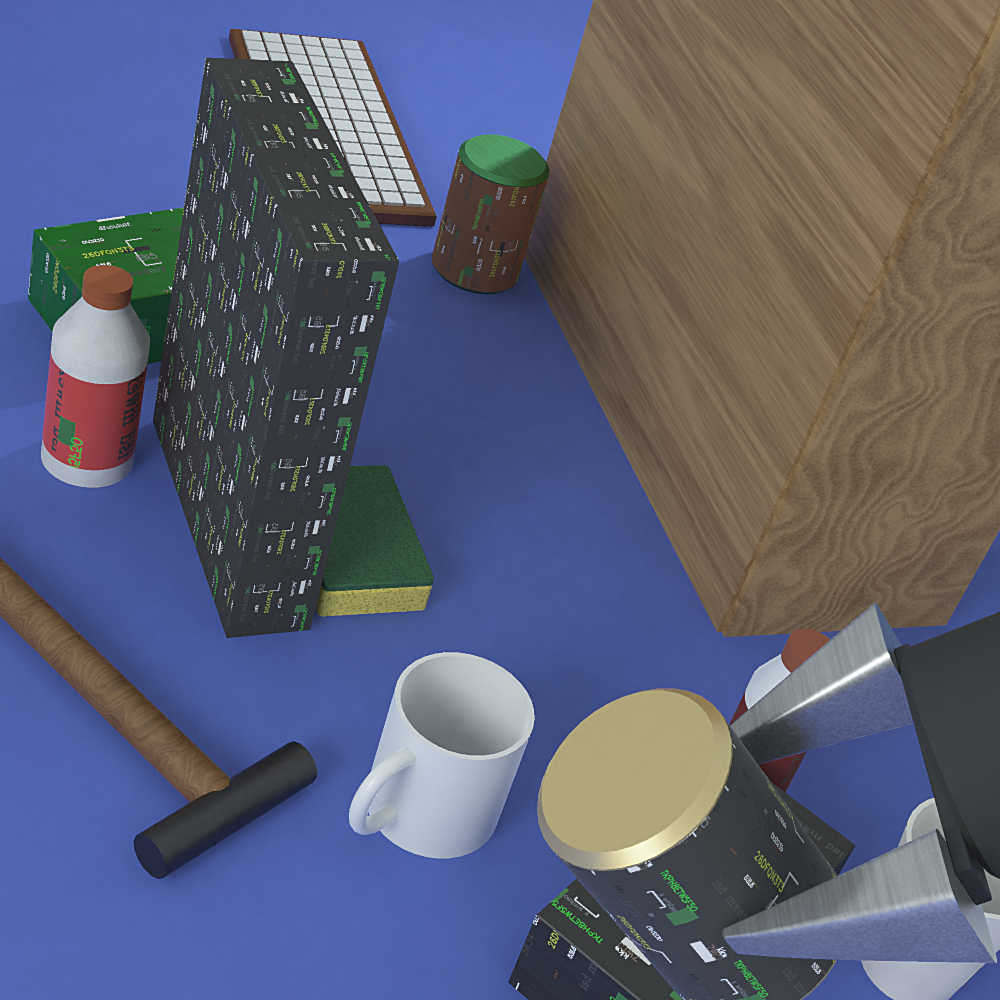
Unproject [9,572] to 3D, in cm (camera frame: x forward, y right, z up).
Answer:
(105.4, -29.2, -4.3)

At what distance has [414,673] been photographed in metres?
0.994

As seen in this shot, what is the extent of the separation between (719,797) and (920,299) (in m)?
0.533

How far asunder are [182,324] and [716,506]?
375mm

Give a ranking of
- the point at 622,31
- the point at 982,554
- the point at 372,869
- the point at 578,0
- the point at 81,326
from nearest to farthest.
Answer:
the point at 372,869 → the point at 81,326 → the point at 982,554 → the point at 622,31 → the point at 578,0

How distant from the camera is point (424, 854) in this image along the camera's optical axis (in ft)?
3.278

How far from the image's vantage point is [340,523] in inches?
45.31

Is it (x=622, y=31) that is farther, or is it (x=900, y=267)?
(x=622, y=31)

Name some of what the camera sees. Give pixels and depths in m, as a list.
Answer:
- box (268, 342): 0.974 m
- hammer (157, 740): 0.987 m

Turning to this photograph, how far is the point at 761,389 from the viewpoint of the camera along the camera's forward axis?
1142 millimetres

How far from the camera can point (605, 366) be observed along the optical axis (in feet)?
4.462

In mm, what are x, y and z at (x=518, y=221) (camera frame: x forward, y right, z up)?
(1404, 15, 221)

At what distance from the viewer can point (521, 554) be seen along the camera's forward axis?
3.988ft

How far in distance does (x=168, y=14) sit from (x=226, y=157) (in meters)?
0.724

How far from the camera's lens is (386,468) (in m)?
1.204

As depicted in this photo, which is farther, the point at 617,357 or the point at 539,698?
the point at 617,357

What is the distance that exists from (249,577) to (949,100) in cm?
48.3

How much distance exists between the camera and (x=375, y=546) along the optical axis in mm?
1142
